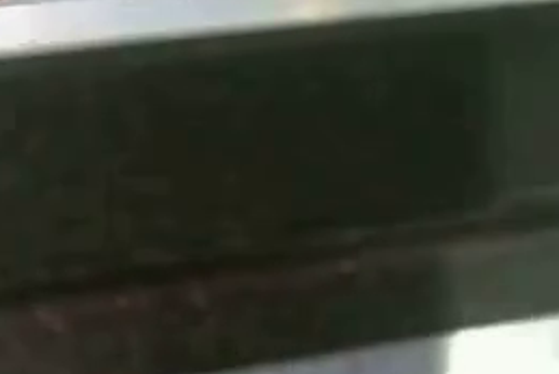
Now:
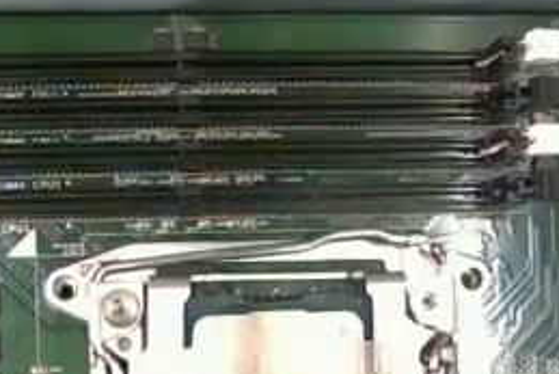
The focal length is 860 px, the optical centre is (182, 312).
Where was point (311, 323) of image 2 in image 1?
out of view
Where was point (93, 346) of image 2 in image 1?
out of view
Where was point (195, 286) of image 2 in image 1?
out of view
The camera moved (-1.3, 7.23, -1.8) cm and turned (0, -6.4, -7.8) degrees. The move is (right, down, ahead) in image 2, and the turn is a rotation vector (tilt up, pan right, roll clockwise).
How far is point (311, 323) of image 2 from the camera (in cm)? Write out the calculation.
In image 1: out of view, so can't triangulate
Depth by eye: about 19.0 cm
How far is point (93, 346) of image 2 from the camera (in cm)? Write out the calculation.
In image 1: out of view, so can't triangulate
Depth by eye: about 19.1 cm
